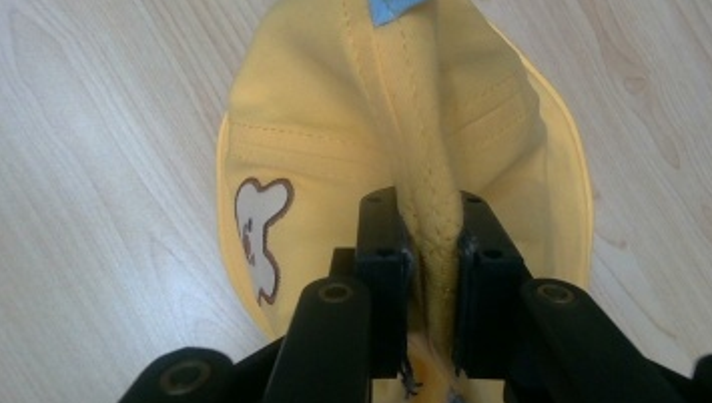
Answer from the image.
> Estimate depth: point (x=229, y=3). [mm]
roughly 231 mm
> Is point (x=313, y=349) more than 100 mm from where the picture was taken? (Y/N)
N
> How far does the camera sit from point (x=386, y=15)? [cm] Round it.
roughly 9 cm
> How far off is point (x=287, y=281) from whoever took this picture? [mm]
roughly 138 mm
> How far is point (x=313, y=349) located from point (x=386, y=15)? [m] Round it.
roughly 0.07 m
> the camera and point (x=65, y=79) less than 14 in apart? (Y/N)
Y
